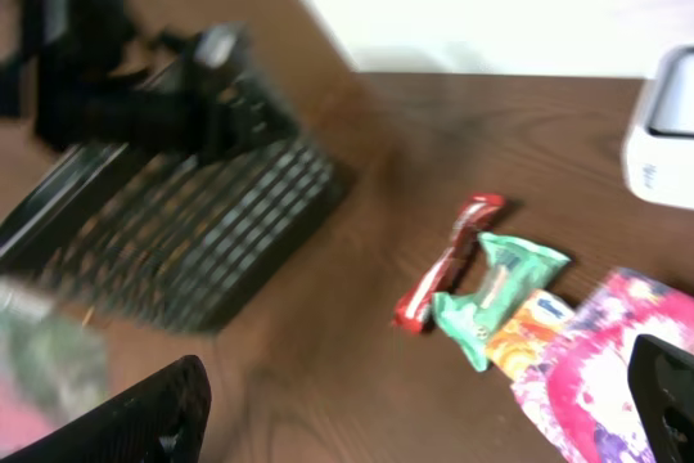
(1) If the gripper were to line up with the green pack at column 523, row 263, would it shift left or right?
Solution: right
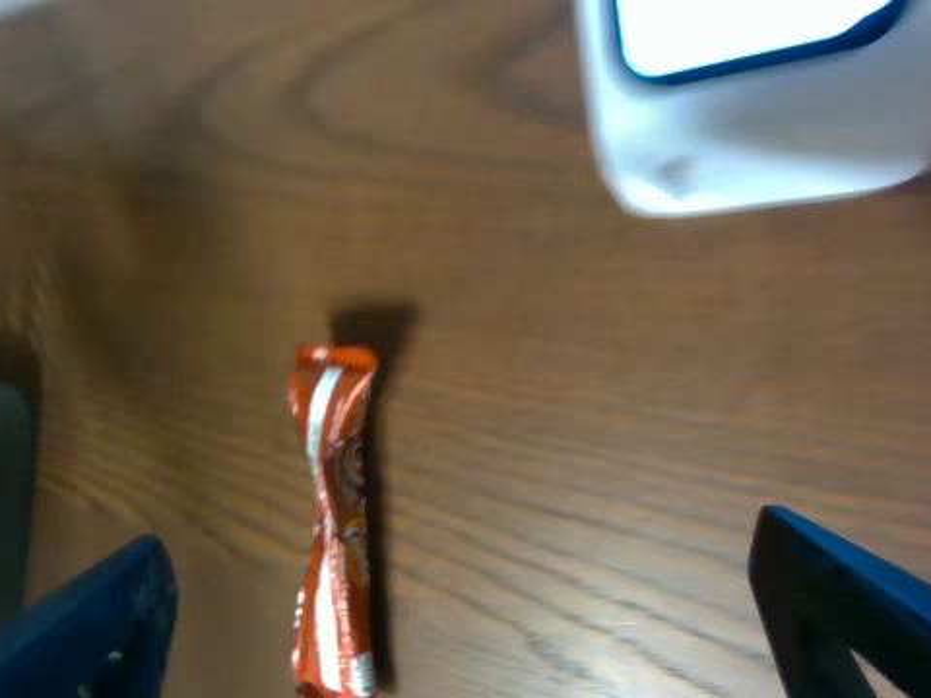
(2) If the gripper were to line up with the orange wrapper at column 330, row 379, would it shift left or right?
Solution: left
